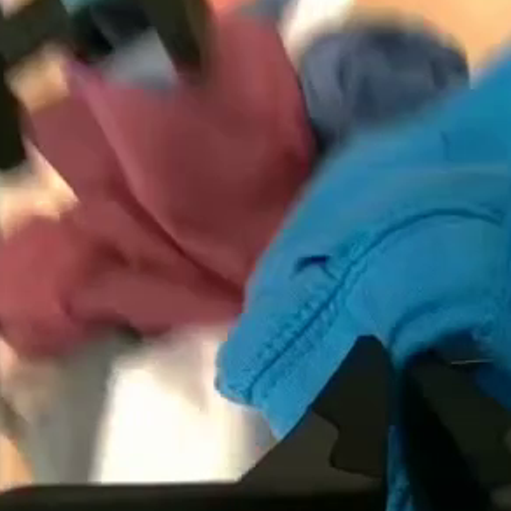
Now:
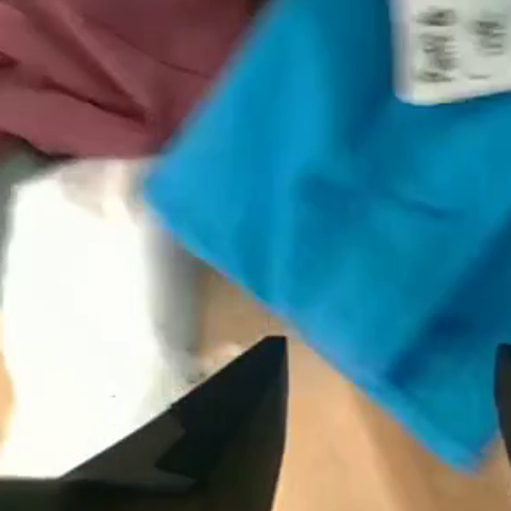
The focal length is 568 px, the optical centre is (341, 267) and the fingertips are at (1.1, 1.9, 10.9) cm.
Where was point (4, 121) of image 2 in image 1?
[106, 309]
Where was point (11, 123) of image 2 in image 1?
[112, 308]
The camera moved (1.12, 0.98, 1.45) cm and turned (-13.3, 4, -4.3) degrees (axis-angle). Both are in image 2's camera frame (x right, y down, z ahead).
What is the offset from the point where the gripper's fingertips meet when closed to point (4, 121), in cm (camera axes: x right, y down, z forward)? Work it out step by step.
Match in image 1: (106, 309)
Lens distortion: small
With the camera's turn undone = (106, 309) rotated by (13.3, -4, 4.3) degrees = (57, 155)
Disparity in x = 57 − 4 = 53 px
Pixels from centre = 57 − 341 = -284 px
Depth = (focal length × move right − pixels from centre × move ahead) / disparity = (568 × 1.12 − (-284) × 1.45) / 53 = (636.16 − (-411.8)) / 53 = 1047.96 / 53 = 19.8 cm
Right of the camera ≈ -11.9 cm
Down from the camera ≈ -5.1 cm
From the fingertips = (right, down, depth) − fingertips = (-11.9, -5.1, 19.8) − (1.1, 1.9, 10.9) = (-13.0, -7.0, 8.9) cm
Between the fingers? no
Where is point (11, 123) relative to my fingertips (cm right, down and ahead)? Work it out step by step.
Match in image 1: (112, 308)
Lens distortion: small
With the camera's turn undone = (112, 308) rotated by (13.3, -4, 4.3) degrees = (63, 155)
Disparity in x = 63 − 11 = 52 px
Pixels from centre = 63 − 341 = -278 px
Depth = (focal length × move right − pixels from centre × move ahead) / disparity = (568 × 1.12 − (-278) × 1.45) / 52 = (636.16 − (-403.1)) / 52 = 1039.26 / 52 = 20.0 cm
Right of the camera ≈ -11.8 cm
Down from the camera ≈ -5.1 cm
From the fingertips = (right, down, depth) − fingertips = (-11.8, -5.1, 20.0) − (1.1, 1.9, 10.9) = (-12.9, -7.0, 9.1) cm
Between the fingers? no
